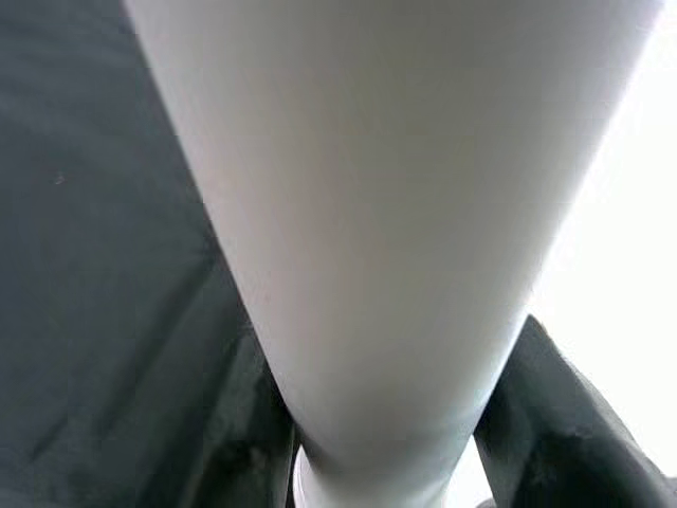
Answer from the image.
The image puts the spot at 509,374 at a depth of 6.3 cm.
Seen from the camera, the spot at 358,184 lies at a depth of 4.4 cm.
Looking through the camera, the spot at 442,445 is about 6.5 cm away.
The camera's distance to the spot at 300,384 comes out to 6.0 cm.
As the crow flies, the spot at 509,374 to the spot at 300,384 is 3.0 cm.
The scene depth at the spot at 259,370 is 6.2 cm.
